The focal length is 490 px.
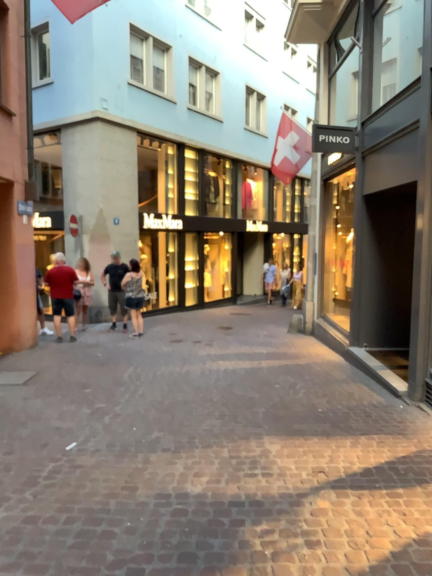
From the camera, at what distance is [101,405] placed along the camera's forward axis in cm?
488

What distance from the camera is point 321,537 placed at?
241cm

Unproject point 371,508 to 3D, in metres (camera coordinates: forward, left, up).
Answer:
(2.71, -0.87, -1.26)

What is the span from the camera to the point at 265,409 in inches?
187

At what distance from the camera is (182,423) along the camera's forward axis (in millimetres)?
4355

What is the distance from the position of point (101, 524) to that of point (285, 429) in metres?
1.97

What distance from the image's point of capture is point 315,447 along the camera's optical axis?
368 centimetres

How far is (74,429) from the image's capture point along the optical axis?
13.5 feet

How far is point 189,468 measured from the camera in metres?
3.33

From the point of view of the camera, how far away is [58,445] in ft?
12.2

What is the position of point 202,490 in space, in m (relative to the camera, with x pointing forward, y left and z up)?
(2.97, 0.08, -1.27)

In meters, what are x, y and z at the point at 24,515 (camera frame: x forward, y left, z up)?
(2.65, 1.03, -1.27)

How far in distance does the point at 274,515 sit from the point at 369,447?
132 cm

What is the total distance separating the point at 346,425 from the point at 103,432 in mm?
2076

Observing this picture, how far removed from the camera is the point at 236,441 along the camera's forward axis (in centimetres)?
387
